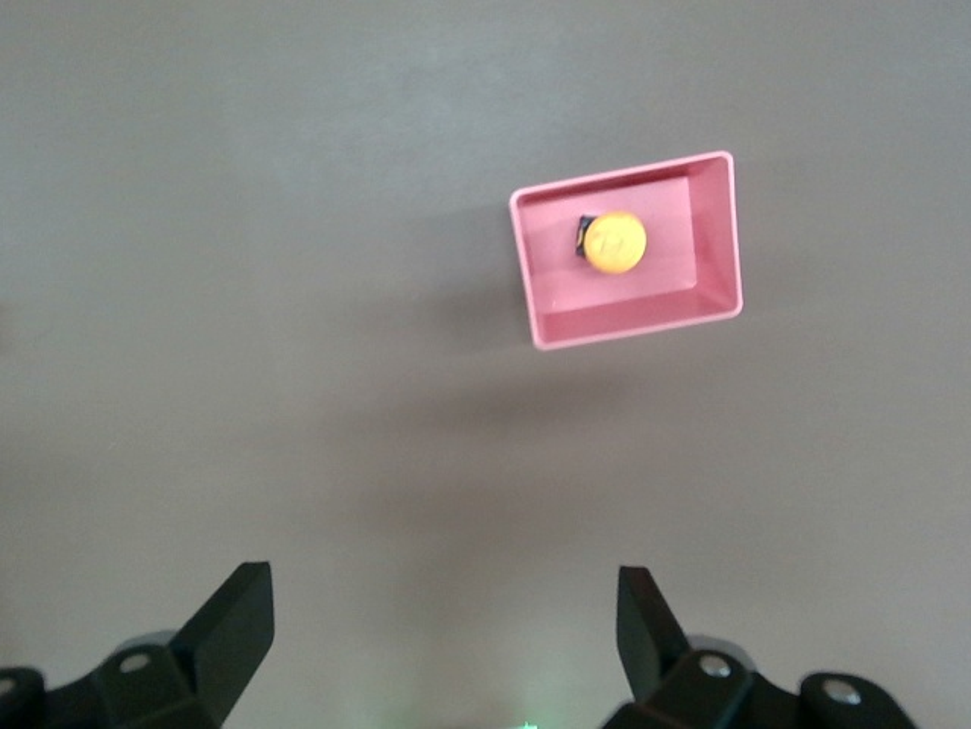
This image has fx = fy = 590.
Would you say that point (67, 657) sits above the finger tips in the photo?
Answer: no
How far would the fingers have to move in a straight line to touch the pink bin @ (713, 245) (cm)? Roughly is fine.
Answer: 35
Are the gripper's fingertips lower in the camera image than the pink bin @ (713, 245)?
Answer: yes
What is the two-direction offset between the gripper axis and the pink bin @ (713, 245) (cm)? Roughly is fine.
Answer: right: 18 / up: 12
